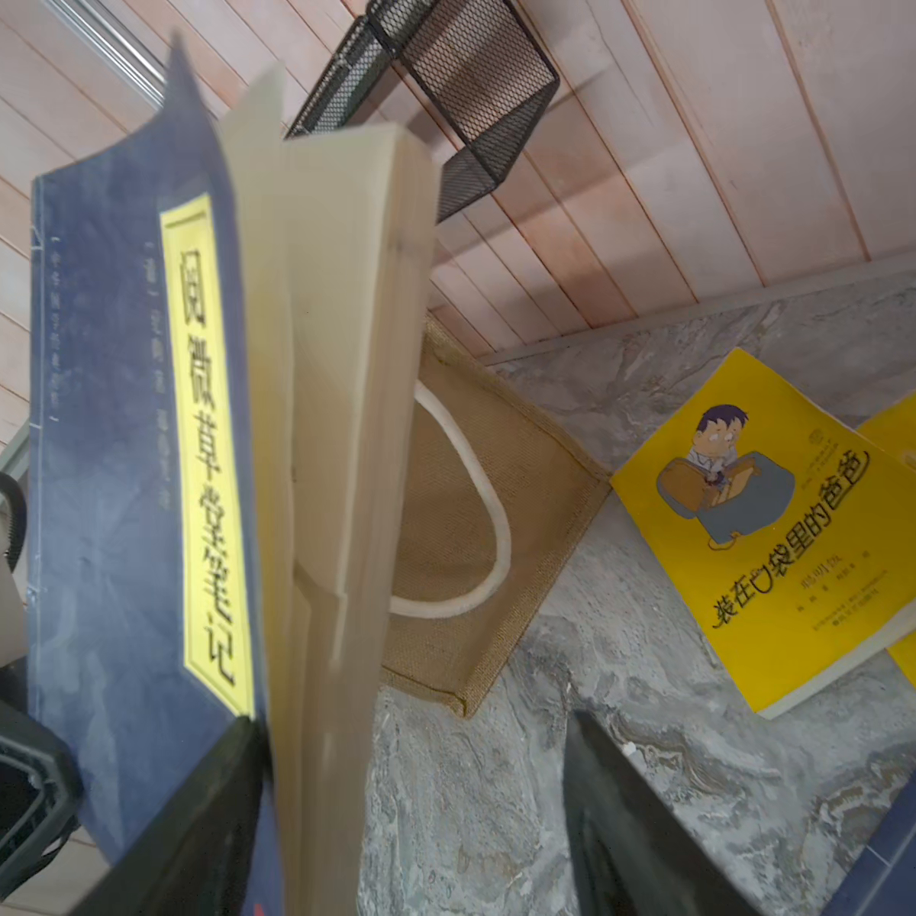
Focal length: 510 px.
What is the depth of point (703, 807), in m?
0.303
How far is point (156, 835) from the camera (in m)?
0.066
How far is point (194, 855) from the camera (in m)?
0.066
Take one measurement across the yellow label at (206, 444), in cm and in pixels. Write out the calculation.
Actual span ≈ 9.1 cm
Opposite edges: (194, 199), (220, 700)
Span in the image = √((220 − 194)² + (700 − 199)²) = 502 px
